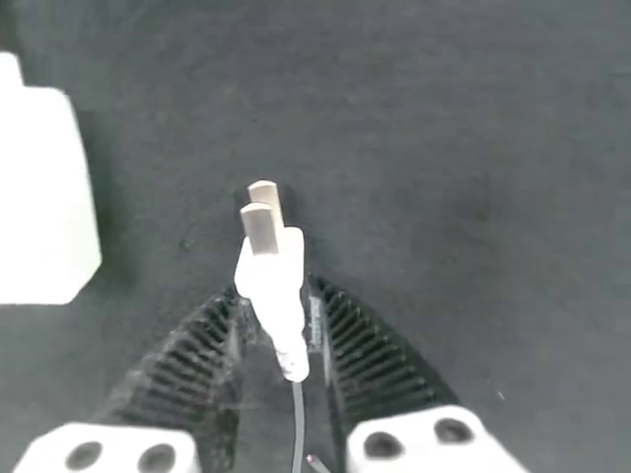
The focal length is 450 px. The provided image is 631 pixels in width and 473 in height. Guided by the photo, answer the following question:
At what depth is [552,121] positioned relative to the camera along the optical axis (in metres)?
0.12

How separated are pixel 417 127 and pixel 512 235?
4.6 cm

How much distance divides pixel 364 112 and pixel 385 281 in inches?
2.04

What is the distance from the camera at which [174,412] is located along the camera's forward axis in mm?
83

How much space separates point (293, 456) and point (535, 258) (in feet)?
0.36

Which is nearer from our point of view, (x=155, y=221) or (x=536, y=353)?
(x=155, y=221)

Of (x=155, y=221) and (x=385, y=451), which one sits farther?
(x=155, y=221)

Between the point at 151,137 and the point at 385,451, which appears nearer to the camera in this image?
the point at 385,451

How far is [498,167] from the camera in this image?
0.409 feet

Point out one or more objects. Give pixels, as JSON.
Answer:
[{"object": "white two-prong plug", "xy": [269, 265]}, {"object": "white outlet socket", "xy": [39, 196]}]

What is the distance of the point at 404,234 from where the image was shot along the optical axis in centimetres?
13.1

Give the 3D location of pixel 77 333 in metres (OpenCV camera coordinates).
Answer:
(-0.070, 0.031, 0.135)

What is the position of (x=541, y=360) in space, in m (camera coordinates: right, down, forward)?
(0.081, 0.046, 0.158)

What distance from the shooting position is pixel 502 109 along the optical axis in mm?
118

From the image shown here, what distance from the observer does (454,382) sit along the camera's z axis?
0.519 feet

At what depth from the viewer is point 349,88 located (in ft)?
0.37

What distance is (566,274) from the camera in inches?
5.62
